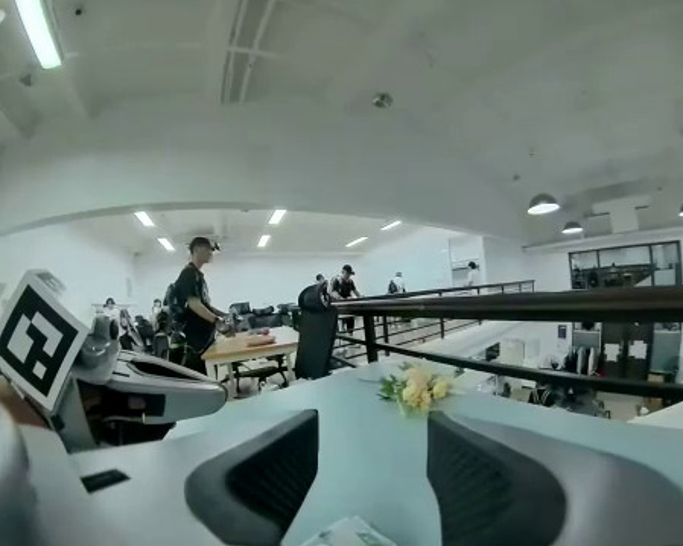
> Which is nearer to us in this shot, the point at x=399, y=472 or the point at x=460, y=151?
the point at x=399, y=472
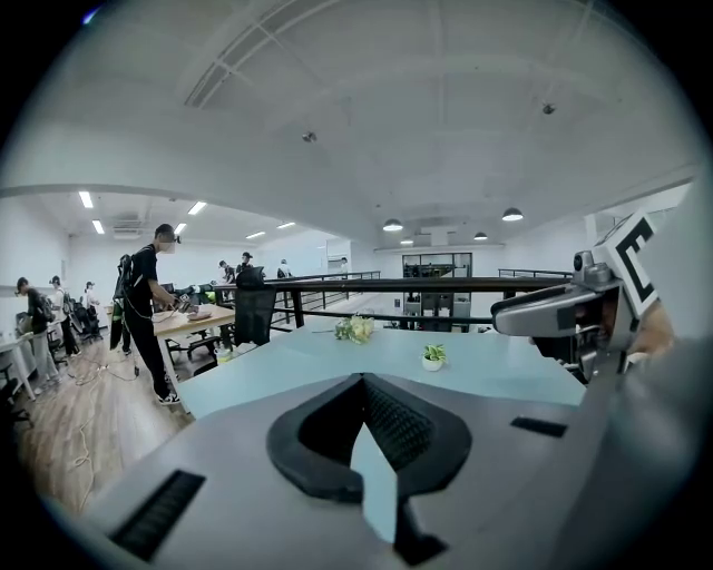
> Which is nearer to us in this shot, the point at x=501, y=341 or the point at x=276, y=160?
the point at x=501, y=341
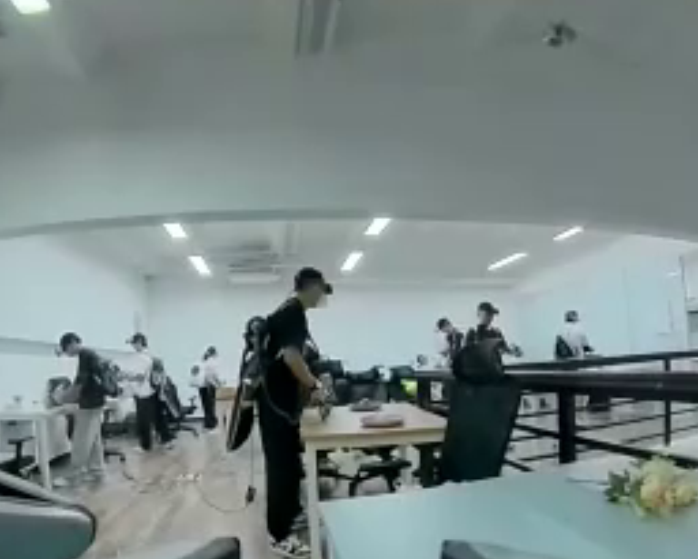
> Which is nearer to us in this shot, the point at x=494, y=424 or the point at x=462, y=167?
the point at x=494, y=424
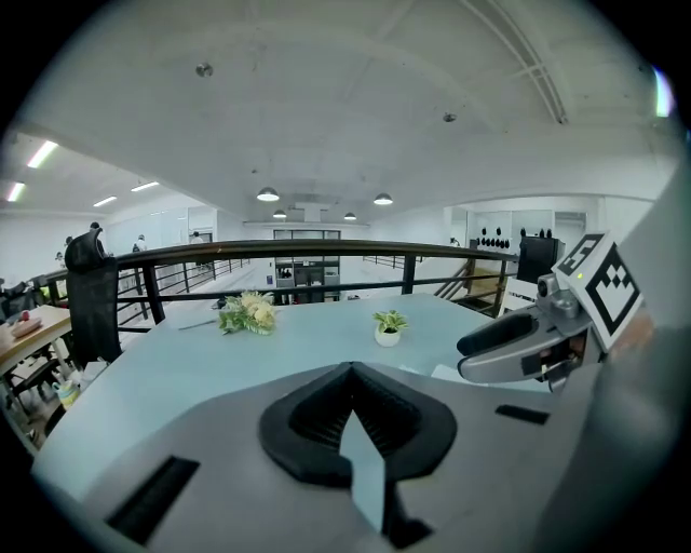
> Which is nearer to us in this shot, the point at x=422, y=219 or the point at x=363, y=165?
the point at x=363, y=165
